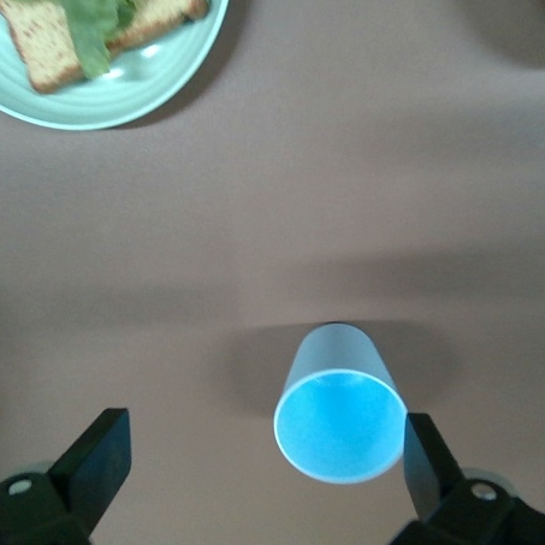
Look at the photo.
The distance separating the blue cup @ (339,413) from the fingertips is 172 mm.
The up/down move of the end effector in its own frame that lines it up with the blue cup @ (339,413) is 58 mm down.
